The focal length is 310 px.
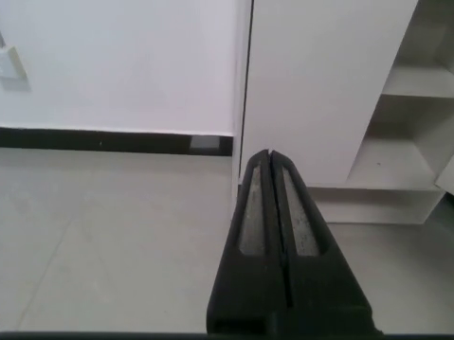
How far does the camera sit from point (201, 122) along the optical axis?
890 mm

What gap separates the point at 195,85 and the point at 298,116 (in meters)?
0.350

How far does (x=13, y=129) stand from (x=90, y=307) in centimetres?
57.7

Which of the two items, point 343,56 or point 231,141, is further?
point 231,141

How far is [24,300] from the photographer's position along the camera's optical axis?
620mm

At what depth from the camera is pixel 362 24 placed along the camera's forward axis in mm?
466

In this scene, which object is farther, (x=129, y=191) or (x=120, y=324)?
(x=129, y=191)

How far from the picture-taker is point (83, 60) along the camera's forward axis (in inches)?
30.73

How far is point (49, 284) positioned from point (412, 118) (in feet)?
3.150

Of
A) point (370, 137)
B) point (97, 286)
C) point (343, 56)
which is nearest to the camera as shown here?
point (343, 56)

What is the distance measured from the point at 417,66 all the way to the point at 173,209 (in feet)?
2.241

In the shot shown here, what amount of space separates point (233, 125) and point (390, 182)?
1.431ft

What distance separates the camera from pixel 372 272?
2.283ft

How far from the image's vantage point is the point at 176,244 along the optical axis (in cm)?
72.7

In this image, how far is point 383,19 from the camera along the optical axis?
0.460 meters

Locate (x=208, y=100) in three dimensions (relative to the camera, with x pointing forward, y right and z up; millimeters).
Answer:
(847, -51, 187)

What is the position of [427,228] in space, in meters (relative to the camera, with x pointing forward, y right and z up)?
(0.796, 0.542, -0.156)

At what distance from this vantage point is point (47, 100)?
0.849 metres

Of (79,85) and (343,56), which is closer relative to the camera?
(343,56)

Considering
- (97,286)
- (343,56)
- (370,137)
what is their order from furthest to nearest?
(370,137) → (97,286) → (343,56)

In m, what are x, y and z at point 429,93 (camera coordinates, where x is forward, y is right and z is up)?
(0.602, 0.412, 0.156)

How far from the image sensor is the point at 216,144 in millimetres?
925

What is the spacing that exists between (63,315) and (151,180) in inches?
14.87
